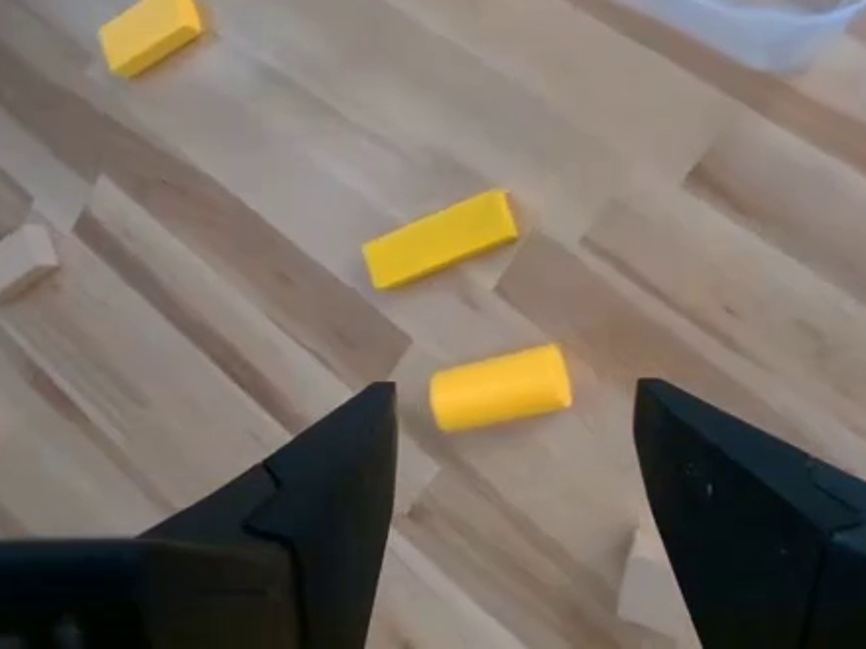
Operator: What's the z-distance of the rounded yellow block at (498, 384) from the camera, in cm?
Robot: 29.1
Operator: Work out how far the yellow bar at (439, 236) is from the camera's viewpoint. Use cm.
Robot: 31.1
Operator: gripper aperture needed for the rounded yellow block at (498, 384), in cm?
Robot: 3.0
